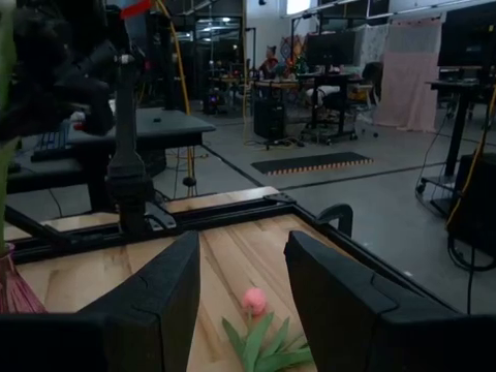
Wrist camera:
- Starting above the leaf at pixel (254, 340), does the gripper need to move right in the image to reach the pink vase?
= no
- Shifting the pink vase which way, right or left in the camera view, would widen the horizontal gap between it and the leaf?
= left
